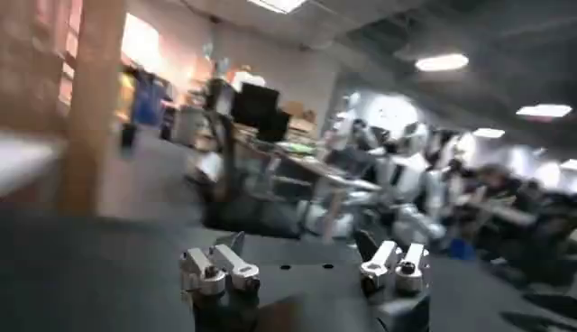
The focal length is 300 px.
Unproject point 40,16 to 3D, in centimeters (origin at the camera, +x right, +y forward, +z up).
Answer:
(-83.2, 100.1, 50.5)

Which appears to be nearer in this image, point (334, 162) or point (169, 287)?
point (169, 287)

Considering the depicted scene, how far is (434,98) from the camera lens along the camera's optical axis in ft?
23.18

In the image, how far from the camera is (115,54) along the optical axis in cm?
84.6

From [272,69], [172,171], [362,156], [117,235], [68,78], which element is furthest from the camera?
[272,69]

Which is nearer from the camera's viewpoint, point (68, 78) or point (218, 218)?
point (68, 78)

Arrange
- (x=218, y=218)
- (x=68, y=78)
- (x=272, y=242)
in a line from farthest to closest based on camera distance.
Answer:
(x=218, y=218) > (x=68, y=78) > (x=272, y=242)

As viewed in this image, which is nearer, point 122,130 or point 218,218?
point 218,218

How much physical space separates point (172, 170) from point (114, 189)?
1.31 metres

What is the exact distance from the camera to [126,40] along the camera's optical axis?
85.1 cm

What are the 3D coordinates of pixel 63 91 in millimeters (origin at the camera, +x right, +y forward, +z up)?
(-807, 1067, 270)

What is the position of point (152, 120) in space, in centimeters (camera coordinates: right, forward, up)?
(-331.6, 735.5, 113.6)

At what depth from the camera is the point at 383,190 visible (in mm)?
2187

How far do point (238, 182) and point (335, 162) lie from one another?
2.997ft

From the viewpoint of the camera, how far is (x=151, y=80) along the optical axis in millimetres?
7177

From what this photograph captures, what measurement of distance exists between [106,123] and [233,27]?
710.5cm

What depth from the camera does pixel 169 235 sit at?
515 millimetres

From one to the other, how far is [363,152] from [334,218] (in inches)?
20.78

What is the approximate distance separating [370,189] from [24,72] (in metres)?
1.74

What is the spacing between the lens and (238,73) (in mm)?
7397

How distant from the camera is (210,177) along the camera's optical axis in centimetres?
330.1

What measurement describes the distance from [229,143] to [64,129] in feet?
2.43

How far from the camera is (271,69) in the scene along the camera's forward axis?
7.49 m
